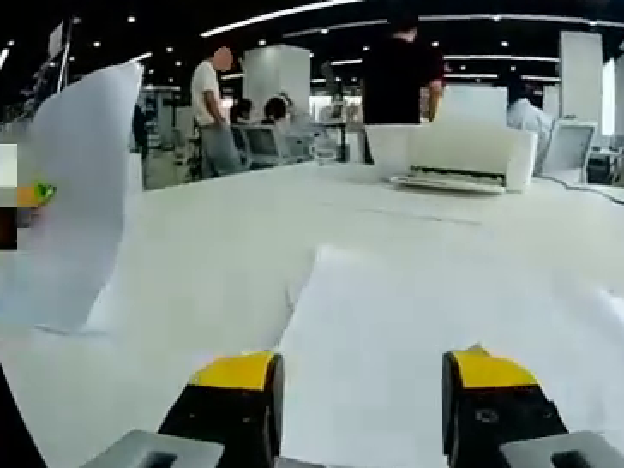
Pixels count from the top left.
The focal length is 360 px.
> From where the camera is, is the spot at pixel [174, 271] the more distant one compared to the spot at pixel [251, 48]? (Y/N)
N
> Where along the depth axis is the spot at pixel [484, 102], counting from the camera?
95.2 centimeters
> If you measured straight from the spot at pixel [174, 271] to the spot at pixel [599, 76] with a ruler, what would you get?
604.7 centimeters
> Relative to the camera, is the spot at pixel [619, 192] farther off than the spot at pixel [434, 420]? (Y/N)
Y
